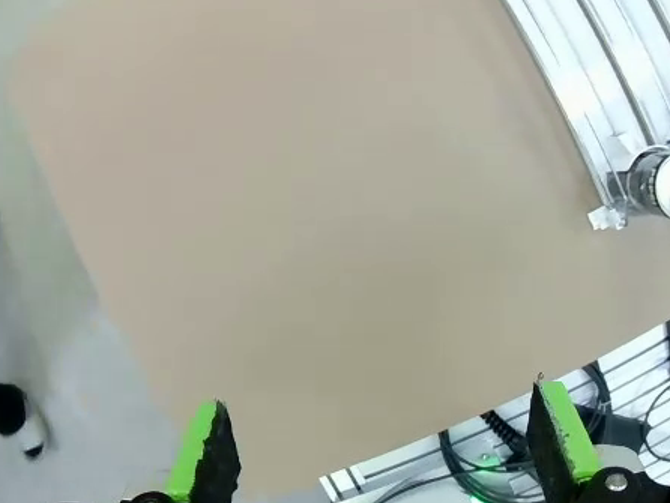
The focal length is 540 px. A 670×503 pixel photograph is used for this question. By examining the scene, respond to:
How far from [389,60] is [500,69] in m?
0.10

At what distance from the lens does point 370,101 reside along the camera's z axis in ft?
1.60

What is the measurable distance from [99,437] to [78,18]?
4.915 ft

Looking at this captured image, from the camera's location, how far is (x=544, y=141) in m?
0.47

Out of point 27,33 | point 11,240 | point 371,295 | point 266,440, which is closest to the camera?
point 371,295

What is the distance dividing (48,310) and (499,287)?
1522 millimetres

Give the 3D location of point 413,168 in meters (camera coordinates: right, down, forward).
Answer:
(0.072, -0.076, 0.492)

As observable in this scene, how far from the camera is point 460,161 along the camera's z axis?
0.48m

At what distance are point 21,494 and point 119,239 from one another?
183.0cm

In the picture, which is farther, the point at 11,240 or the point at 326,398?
the point at 11,240

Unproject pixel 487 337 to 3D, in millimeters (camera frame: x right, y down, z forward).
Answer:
(148, 83, 509)

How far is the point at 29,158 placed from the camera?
1.50m

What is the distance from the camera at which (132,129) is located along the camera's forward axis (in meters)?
0.52

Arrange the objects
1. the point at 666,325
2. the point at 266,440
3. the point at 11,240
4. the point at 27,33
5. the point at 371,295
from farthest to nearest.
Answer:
the point at 11,240 > the point at 27,33 > the point at 666,325 > the point at 266,440 > the point at 371,295

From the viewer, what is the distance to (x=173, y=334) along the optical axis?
55.2 centimetres

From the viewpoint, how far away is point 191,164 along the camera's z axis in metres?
0.52

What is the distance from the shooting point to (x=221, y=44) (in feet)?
1.62

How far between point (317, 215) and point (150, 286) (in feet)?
0.63

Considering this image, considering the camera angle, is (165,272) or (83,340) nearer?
(165,272)

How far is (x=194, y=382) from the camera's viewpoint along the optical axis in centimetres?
55.8

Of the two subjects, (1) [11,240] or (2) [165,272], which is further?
(1) [11,240]

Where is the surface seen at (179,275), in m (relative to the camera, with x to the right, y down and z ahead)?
(-0.158, 0.024, 0.540)
